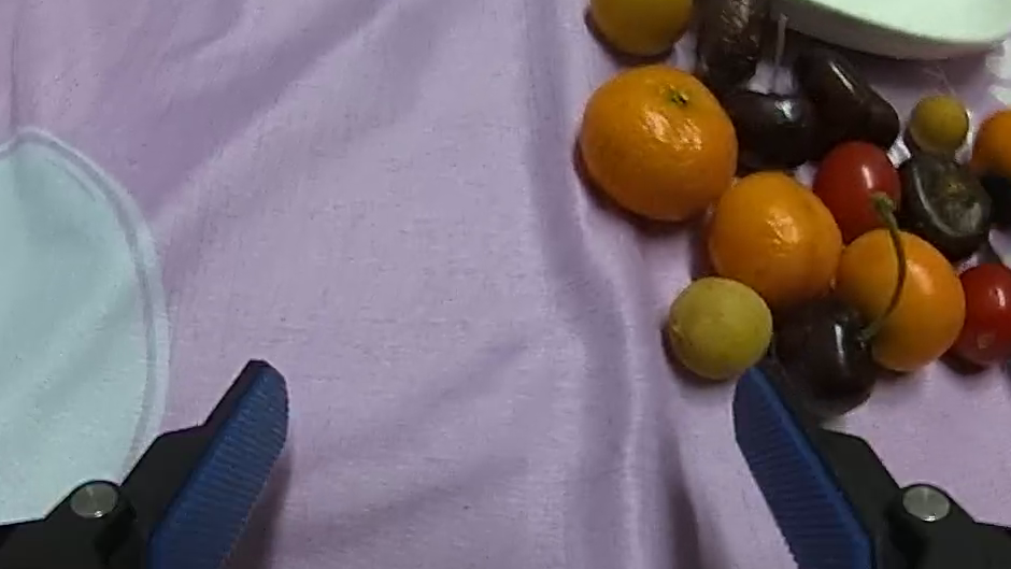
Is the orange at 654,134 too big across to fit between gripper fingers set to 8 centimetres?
no

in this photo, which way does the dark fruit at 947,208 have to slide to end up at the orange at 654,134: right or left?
left

